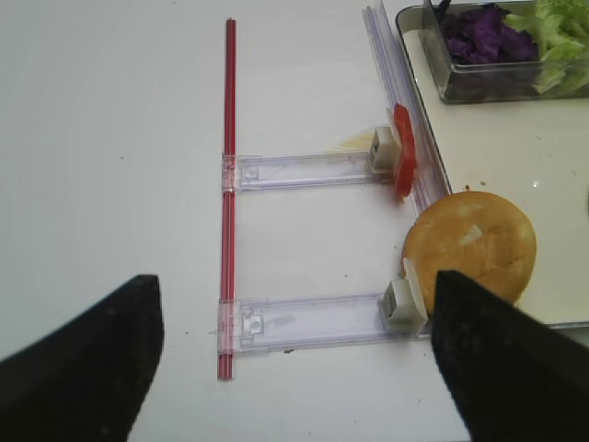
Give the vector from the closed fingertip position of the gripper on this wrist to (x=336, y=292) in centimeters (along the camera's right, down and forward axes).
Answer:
(3.0, 4.3, 22.4)

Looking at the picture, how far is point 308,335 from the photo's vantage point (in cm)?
32.7

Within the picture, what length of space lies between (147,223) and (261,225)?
9.6cm

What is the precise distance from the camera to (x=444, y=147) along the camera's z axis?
42.1cm

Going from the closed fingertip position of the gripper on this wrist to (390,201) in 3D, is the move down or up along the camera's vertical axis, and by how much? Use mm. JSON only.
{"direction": "up", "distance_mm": 26}

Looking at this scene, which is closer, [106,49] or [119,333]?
[119,333]

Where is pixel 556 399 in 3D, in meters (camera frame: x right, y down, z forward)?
(0.039, 0.030, 0.068)

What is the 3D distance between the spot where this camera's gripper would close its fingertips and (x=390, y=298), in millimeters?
204

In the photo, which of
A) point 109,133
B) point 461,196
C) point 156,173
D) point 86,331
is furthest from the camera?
point 109,133

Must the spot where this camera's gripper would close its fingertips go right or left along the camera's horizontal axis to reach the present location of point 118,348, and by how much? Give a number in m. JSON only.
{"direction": "left", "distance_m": 0.038}

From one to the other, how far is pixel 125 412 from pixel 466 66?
409mm

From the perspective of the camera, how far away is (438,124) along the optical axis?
1.435ft

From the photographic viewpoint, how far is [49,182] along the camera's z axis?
1.328 feet

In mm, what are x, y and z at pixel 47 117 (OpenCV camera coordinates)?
(-245, -81, 449)

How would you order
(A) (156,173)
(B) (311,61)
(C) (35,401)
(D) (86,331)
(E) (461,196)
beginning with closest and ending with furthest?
(C) (35,401) < (D) (86,331) < (E) (461,196) < (A) (156,173) < (B) (311,61)

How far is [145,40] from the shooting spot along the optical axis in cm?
51.4

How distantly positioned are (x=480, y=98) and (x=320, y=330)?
0.281 metres

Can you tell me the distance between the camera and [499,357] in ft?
0.285

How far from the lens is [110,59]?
1.625 feet

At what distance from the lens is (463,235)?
315 mm

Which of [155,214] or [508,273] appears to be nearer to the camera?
[508,273]

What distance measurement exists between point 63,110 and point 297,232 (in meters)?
0.273

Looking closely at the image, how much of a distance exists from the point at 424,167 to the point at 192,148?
21.5cm

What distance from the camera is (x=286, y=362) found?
1.040 ft

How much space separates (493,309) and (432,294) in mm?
228

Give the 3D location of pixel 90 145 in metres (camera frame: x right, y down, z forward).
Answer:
(-0.194, -0.051, 0.429)
